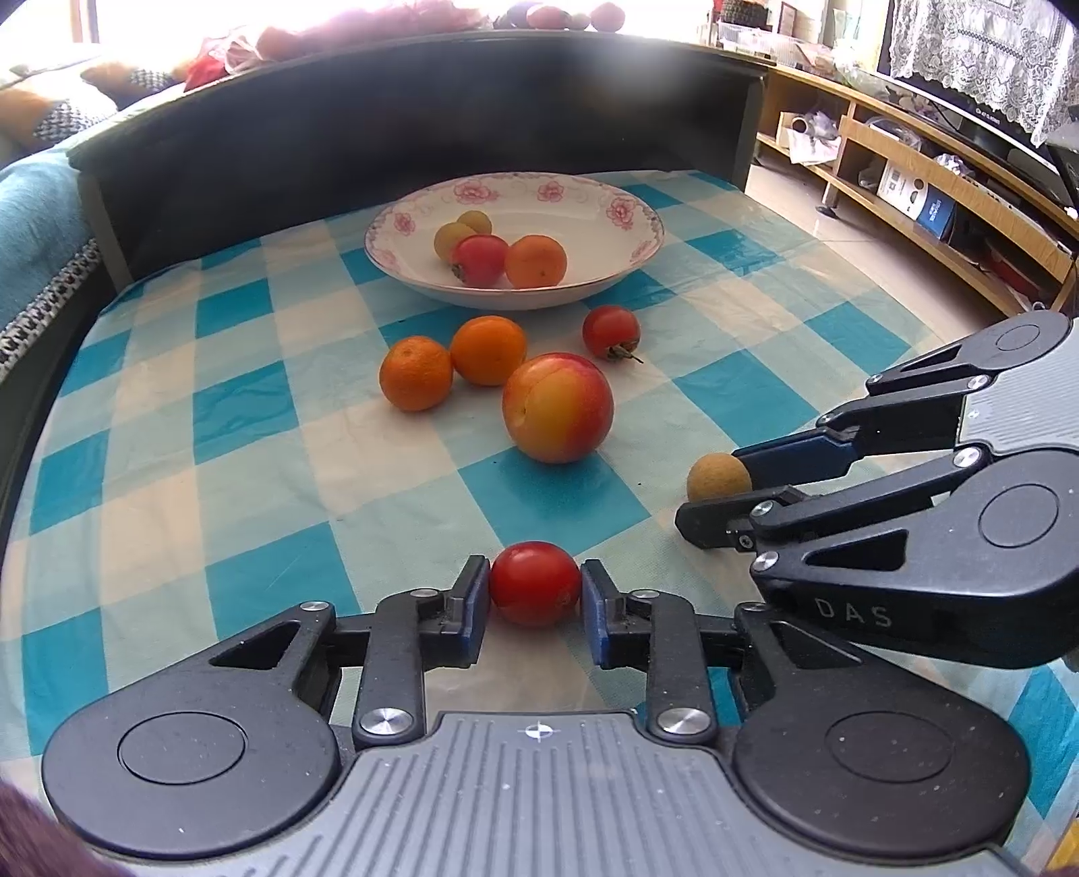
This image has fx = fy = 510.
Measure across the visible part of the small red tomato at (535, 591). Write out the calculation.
Physical size ≈ 2.6 cm
Opposite edges: (535, 541), (535, 627)
Size in the image = 627 - 541 = 86 px
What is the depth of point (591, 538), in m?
0.181
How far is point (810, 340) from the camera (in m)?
0.258
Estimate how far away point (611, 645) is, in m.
0.101
